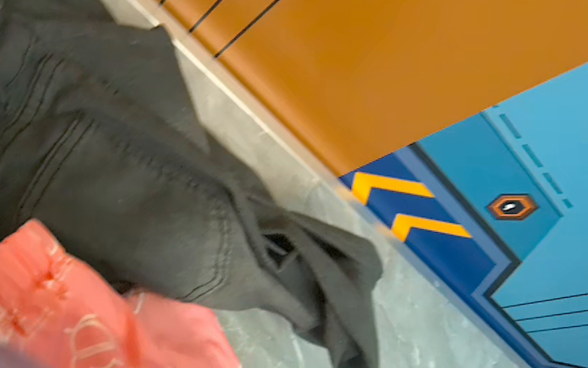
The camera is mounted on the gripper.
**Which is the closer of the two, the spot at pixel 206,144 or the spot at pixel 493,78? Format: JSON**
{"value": "spot at pixel 206,144"}

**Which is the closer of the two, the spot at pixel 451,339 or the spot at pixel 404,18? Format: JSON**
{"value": "spot at pixel 404,18"}

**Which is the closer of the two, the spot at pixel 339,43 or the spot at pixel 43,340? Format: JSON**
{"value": "spot at pixel 43,340"}

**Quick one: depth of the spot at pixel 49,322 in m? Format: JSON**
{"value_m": 0.21}

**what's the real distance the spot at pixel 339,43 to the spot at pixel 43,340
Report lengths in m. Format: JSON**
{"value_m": 0.38}

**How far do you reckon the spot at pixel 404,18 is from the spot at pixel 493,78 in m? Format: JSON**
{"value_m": 0.10}

